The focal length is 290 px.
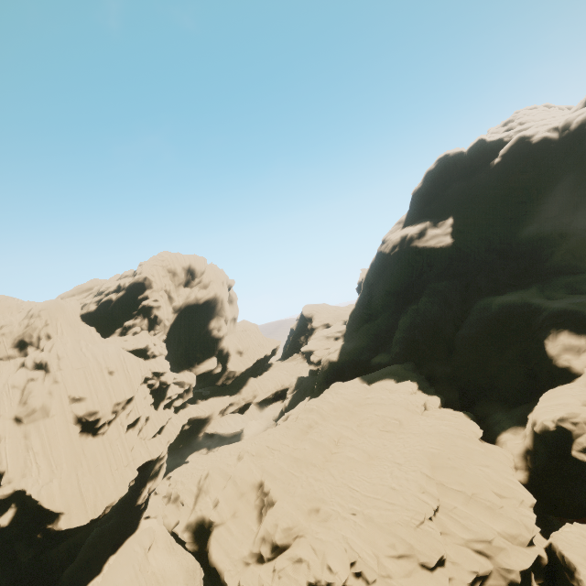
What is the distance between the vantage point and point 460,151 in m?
49.0

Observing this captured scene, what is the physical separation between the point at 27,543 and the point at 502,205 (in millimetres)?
70043

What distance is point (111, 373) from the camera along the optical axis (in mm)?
46625

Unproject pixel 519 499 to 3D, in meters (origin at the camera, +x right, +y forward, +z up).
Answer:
(14.10, 18.23, -12.85)

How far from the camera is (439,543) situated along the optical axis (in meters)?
17.1

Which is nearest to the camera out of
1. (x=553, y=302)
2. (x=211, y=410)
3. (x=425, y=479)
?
(x=425, y=479)

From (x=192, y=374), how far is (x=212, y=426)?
43.1 ft

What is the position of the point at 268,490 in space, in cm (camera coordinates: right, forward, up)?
(-209, 2528, -1703)

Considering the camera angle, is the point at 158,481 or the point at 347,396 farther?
the point at 158,481

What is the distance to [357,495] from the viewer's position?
70.5 feet

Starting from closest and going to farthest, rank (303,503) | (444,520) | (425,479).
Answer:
(444,520) → (425,479) → (303,503)

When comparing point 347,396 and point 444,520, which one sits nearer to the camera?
point 444,520

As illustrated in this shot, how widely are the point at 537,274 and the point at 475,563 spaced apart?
109ft

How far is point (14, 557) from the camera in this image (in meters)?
30.8

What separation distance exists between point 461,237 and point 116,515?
66.6 meters

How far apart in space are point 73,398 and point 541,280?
6355 cm

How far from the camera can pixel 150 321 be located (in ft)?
202

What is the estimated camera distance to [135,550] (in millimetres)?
45094

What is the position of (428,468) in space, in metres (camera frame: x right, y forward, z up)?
(10.04, 21.64, -12.95)

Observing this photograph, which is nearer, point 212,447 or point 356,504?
point 356,504

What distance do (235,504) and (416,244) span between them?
38.9 metres

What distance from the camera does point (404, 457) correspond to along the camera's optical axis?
2361cm

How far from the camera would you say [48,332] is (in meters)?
48.8
